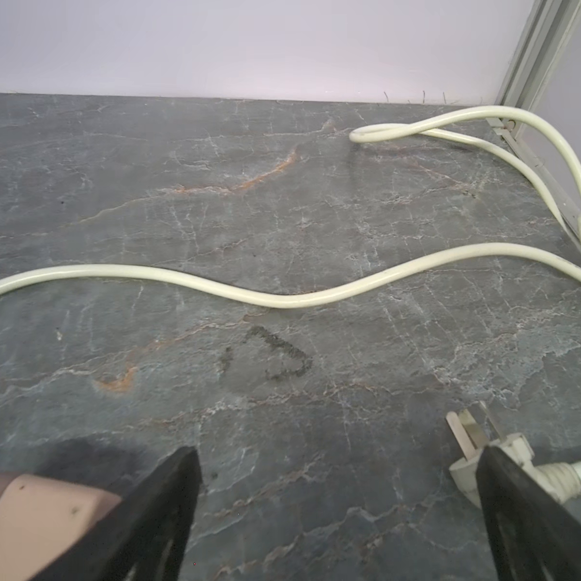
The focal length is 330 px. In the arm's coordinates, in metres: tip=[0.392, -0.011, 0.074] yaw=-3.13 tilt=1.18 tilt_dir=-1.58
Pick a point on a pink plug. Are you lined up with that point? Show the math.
Pink plug: at (28, 523)
Going straight down, the gripper lands at: (327, 504)
Gap right in the picture ≈ -0.105 m
Gap up in the picture ≈ -0.008 m
Picture right, in the arm's axes = (cos(yaw), sin(yaw)) = (cos(-3.13), sin(-3.13)) = (-1.000, -0.012)
Picture up, in the arm's axes = (-sin(yaw), cos(yaw)) = (0.012, -1.000)
Move = gap right × picture right + gap up × picture up = -0.105 × (-1.000, -0.012) + (-0.008) × (0.012, -1.000) = (0.105, 0.009) m
Goal = tip + move = (0.392, -0.011) + (0.105, 0.009) = (0.497, -0.002) m
Distance to move = √(0.105² + 0.009²) = 0.105 m
Lined up (within 0.02 m)? 0.105 ≥ 0.02, so no
